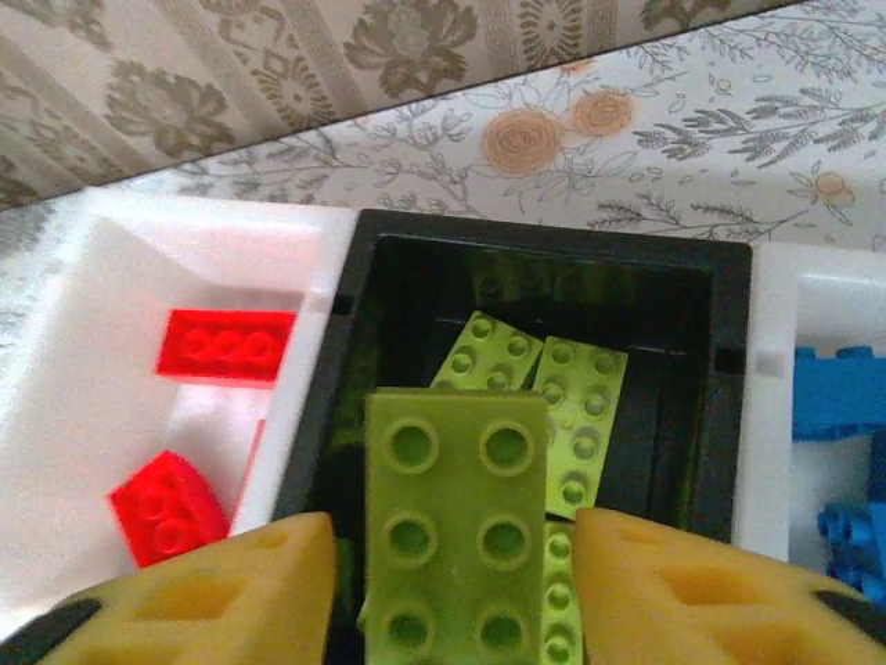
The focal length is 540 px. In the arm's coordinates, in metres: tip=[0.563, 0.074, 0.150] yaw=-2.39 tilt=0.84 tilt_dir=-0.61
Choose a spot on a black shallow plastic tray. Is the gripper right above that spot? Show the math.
Black shallow plastic tray: pixel (662, 301)
Where the gripper would land: (453, 538)
Offset right in the image: about 0.054 m
Offset up in the image: about 0.068 m
Image right, in the arm's axes = (cos(yaw), sin(yaw)) = (cos(-2.39), sin(-2.39)) = (-0.731, -0.683)
Image up, in the arm's axes = (-sin(yaw), cos(yaw)) = (0.683, -0.731)
Move = offset right * image right + offset up * image up = 0.054 * (-0.731, -0.683) + 0.068 * (0.683, -0.731) = (0.007, -0.087) m
Goal = tip + move = (0.563, 0.074) + (0.007, -0.087) = (0.570, -0.013) m
Length of the move = sqrt(0.007^2 + (-0.087)^2) = 0.087 m
Lined up (within 0.02 m)? 0.087 >= 0.02, so no
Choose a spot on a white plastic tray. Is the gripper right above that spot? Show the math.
White plastic tray: pixel (90, 414)
Where the gripper would land: (453, 538)
Offset right in the image: about -0.168 m
Offset up in the image: about 0.050 m
Image right, in the arm's axes = (cos(yaw), sin(yaw)) = (cos(-2.39), sin(-2.39)) = (-0.731, -0.683)
Image up, in the arm's axes = (-sin(yaw), cos(yaw)) = (0.683, -0.731)
Move = offset right * image right + offset up * image up = -0.168 * (-0.731, -0.683) + 0.050 * (0.683, -0.731) = (0.157, 0.078) m
Goal = tip + move = (0.563, 0.074) + (0.157, 0.078) = (0.720, 0.152) m
Length of the move = sqrt(0.157^2 + 0.078^2) = 0.175 m
Lined up (within 0.02 m)? 0.175 >= 0.02, so no
